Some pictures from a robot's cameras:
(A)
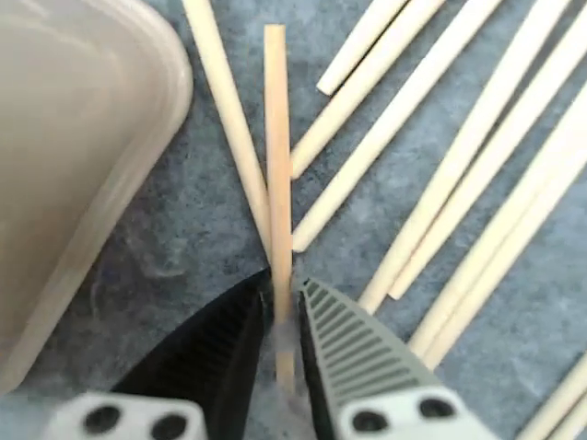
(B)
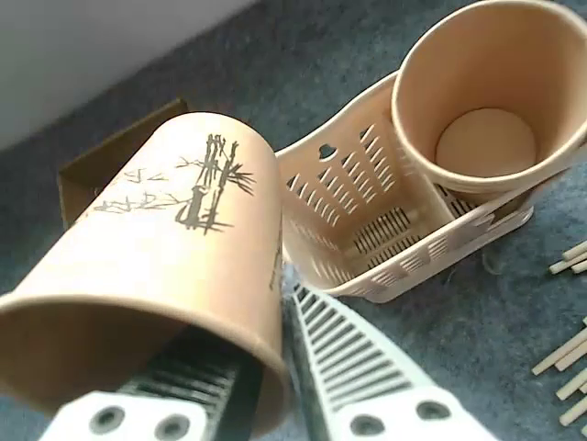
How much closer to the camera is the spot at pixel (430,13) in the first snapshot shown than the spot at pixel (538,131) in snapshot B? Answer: 12.1 centimeters.
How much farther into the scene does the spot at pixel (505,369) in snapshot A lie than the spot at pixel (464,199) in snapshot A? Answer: 2.1 centimeters.
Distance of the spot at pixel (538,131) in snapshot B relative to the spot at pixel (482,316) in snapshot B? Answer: 14.2 centimeters.
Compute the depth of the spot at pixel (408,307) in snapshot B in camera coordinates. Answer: 31.6 centimeters.
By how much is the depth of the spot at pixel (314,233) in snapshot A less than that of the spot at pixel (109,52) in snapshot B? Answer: 33.3 centimeters.
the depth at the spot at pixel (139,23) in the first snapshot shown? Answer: 9.6 centimeters.
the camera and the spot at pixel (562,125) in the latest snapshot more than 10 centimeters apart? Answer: Yes.
